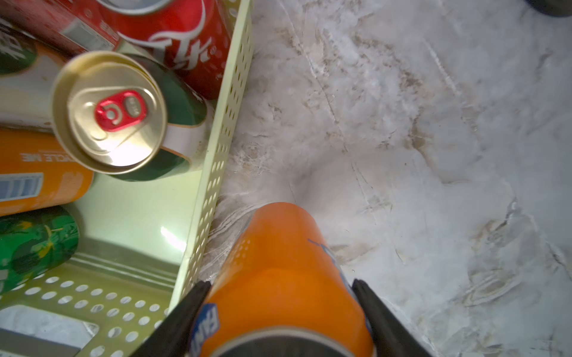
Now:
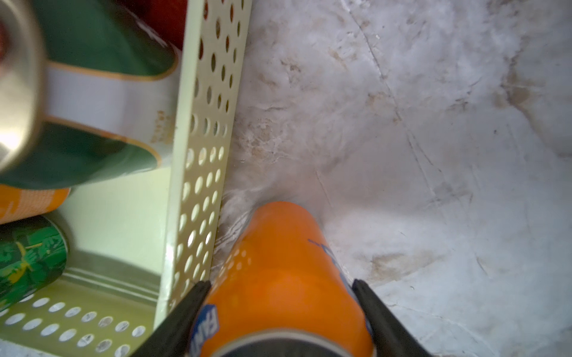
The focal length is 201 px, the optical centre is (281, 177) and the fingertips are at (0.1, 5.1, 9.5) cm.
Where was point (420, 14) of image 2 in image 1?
[360, 85]
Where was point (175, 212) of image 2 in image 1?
[199, 210]
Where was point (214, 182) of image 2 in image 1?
[215, 186]
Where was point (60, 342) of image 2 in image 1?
[76, 309]
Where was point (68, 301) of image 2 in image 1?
[76, 280]
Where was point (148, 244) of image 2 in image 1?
[153, 234]
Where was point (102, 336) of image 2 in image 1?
[110, 306]
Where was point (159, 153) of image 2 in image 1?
[192, 165]
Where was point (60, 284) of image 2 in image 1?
[66, 267]
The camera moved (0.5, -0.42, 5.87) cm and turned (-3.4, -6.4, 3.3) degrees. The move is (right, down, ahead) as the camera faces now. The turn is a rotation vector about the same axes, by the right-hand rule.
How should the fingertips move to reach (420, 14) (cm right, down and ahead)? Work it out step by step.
Same point in image 1: (360, 85)
Lens distortion: small
With the camera's turn undone = (360, 85) rotated by (3.4, 6.4, -3.3) degrees = (384, 59)
Parallax in y = 59 - 14 = 45 px
Pixels from centre = 59 - 177 = -118 px
Depth = (focal length * move down - pixels from centre * move ahead) / parallax = (201 * (-0.42) - (-118) * 5.87) / 45 = (-84.42 - (-692.66)) / 45 = 608.24 / 45 = 13.5 cm
Right of the camera ≈ 9.4 cm
Down from the camera ≈ -10.3 cm
From the fingertips = (right, down, depth) - fingertips = (9.4, -10.3, 13.5) - (0.1, 5.1, 9.5) = (9.3, -15.4, 4.0) cm
Would closing now pinch that exact spot? no
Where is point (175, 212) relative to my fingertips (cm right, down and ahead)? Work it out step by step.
Same point in image 1: (199, 210)
Lens distortion: small
With the camera's turn undone = (199, 210) rotated by (3.4, 6.4, -3.3) degrees = (226, 201)
Parallax in x = 226 - 175 = 51 px
Pixels from centre = 226 - 281 = -55 px
Depth = (focal length * move right - pixels from centre * move ahead) / parallax = (201 * 0.5 - (-55) * 5.87) / 51 = (100.5 - (-322.85)) / 51 = 423.35 / 51 = 8.3 cm
Right of the camera = (x - centre x) * depth / focal length = (175 - 281) * 8.3 / 201 = -4.4 cm
Down from the camera = (y - centre y) * depth / focal length = (212 - 177) * 8.3 / 201 = 1.4 cm
From the fingertips = (right, down, depth) - fingertips = (-4.4, 1.4, 8.3) - (0.1, 5.1, 9.5) = (-4.5, -3.7, -1.2) cm
Would closing now pinch that exact spot? no
